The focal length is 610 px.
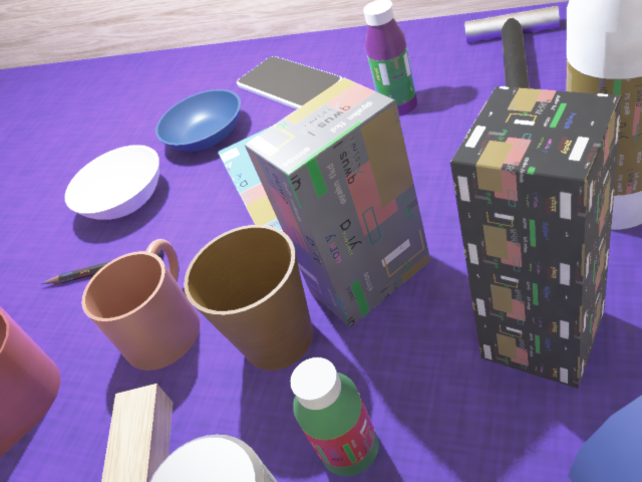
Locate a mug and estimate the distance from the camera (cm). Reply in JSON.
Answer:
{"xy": [153, 321], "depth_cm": 51.9}

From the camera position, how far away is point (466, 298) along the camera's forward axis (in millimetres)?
515

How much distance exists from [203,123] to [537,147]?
1.898ft

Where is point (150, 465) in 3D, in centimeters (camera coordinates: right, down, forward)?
(-12.7, 16.7, 45.6)

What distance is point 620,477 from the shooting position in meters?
0.24

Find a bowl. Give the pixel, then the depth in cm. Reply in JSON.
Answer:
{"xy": [114, 183], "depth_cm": 77.2}

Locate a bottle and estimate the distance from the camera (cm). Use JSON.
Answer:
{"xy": [389, 56], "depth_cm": 66.6}

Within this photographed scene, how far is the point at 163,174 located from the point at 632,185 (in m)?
0.53

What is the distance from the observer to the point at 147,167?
2.495 feet

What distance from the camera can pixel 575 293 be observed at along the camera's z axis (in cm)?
36.3

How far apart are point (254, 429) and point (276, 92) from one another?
0.48m

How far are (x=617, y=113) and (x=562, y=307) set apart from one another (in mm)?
120

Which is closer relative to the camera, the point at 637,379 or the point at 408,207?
the point at 637,379

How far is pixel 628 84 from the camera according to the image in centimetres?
42.4

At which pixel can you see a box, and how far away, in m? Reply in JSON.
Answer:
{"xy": [539, 225], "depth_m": 0.338}

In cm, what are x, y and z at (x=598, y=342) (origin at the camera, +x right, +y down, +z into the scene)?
(20.6, 7.6, 45.6)

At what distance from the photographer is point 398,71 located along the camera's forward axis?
0.68 m

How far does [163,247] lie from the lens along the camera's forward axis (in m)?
0.58

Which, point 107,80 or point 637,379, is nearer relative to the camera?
point 637,379

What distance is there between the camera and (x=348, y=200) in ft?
1.49

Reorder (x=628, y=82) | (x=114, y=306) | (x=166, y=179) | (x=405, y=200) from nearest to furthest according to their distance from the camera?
(x=628, y=82) → (x=405, y=200) → (x=114, y=306) → (x=166, y=179)
